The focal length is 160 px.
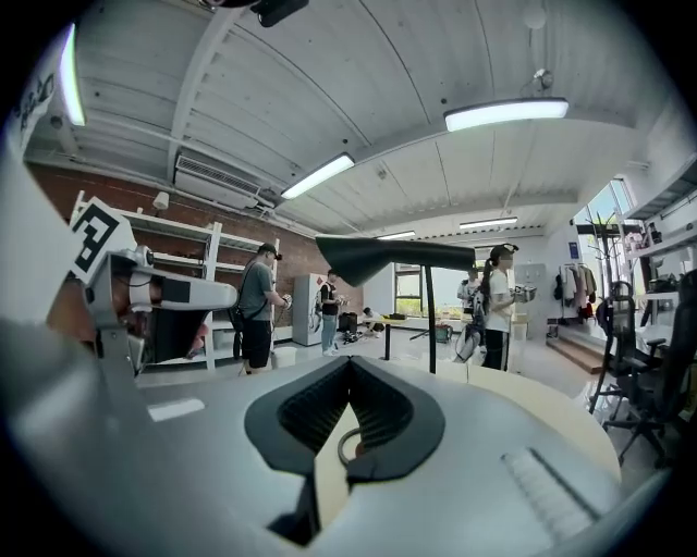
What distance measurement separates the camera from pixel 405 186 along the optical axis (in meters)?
2.349

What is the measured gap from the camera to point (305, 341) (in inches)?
115.44

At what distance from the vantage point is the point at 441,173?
6.322 ft

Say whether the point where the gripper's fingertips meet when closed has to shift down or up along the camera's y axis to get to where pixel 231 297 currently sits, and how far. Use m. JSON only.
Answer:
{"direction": "up", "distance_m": 0.032}

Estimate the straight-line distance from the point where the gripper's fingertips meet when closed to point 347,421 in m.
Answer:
0.453

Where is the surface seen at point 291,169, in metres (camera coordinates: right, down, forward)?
(-0.833, -1.518, 1.991)

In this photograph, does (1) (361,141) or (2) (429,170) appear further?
(2) (429,170)

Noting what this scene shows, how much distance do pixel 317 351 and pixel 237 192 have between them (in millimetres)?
2900

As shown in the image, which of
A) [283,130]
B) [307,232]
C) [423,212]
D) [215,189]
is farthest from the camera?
[307,232]

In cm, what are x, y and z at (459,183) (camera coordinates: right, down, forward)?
(165.7, -144.0, 204.8)

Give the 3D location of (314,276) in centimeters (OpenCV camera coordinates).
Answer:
(-72.1, -0.5, 319.2)

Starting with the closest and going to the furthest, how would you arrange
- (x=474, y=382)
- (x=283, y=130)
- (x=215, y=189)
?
(x=474, y=382)
(x=283, y=130)
(x=215, y=189)

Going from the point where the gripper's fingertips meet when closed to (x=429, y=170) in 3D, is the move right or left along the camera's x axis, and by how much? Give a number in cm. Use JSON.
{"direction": "right", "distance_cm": 109.6}

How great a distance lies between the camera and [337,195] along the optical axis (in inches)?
105.64

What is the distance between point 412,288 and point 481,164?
3.818 metres

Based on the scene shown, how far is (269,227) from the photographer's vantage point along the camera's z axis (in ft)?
9.903

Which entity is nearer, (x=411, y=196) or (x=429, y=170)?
(x=429, y=170)

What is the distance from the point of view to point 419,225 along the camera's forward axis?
3755mm

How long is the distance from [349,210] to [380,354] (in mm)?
2849

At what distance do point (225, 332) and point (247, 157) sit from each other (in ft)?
8.245

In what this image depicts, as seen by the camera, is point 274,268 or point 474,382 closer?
point 474,382

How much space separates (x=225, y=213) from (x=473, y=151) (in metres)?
3.778

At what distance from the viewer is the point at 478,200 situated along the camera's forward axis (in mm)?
2362

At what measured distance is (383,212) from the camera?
325.1cm

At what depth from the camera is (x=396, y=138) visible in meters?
1.400

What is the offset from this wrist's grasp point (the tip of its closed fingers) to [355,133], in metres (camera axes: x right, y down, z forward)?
(0.059, -1.605, 1.329)

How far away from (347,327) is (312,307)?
146.0 centimetres
